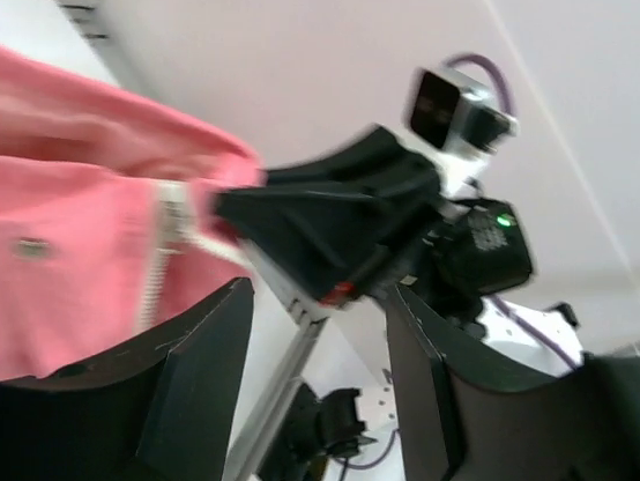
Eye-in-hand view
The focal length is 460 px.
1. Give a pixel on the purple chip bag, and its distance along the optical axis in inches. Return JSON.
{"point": null, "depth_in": null}
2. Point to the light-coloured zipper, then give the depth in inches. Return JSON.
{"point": [160, 260], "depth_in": 8.5}
